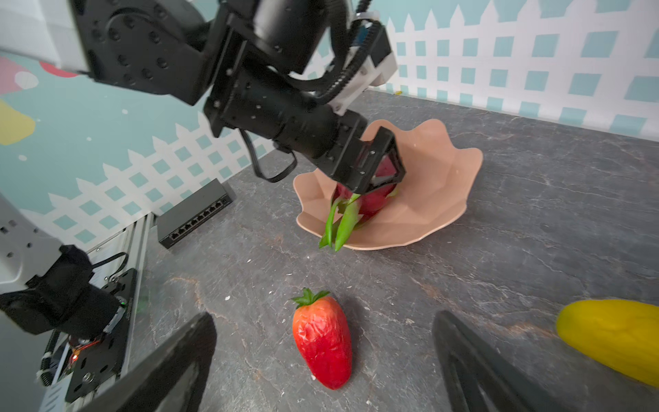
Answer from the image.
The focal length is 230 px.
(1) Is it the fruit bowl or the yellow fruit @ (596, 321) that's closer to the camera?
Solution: Weighing the fruit bowl against the yellow fruit @ (596, 321) for camera distance, the nearer is the yellow fruit.
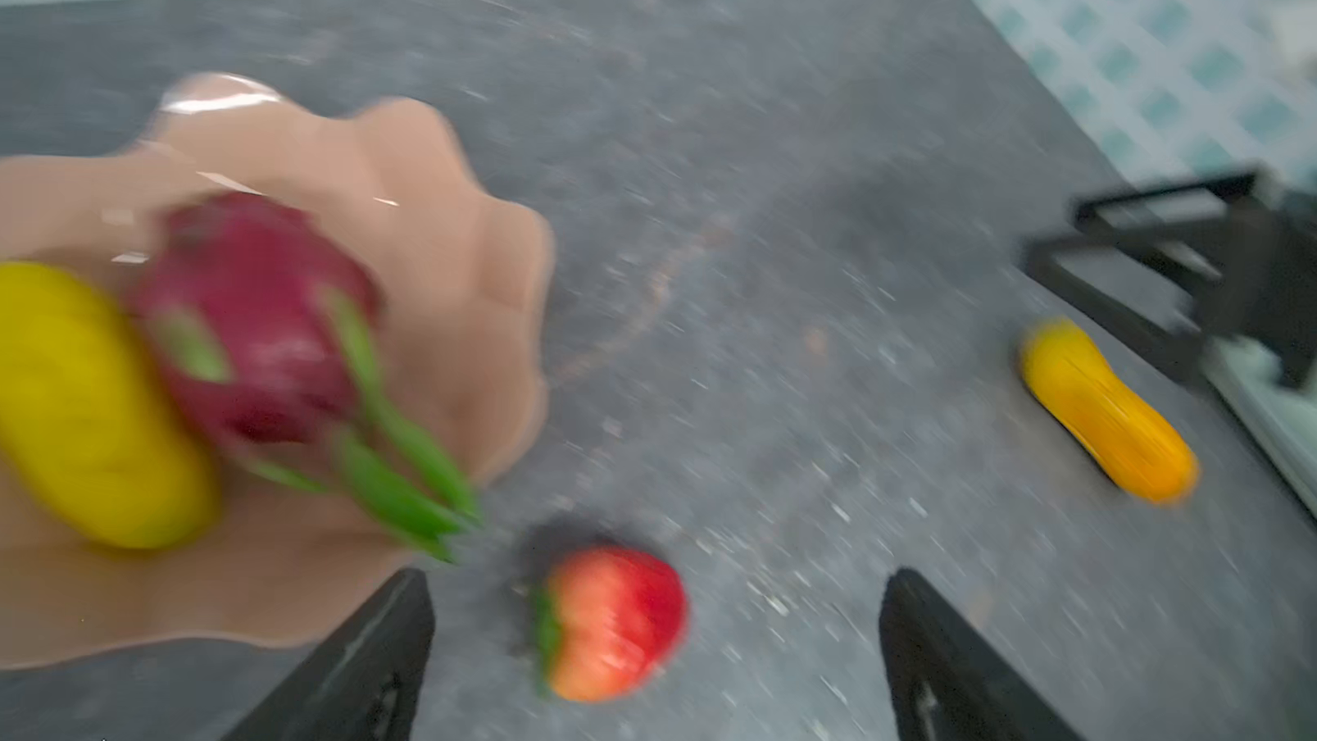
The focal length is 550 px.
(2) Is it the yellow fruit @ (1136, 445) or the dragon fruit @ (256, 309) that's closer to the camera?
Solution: Weighing the yellow fruit @ (1136, 445) against the dragon fruit @ (256, 309) for camera distance, the nearer is the dragon fruit.
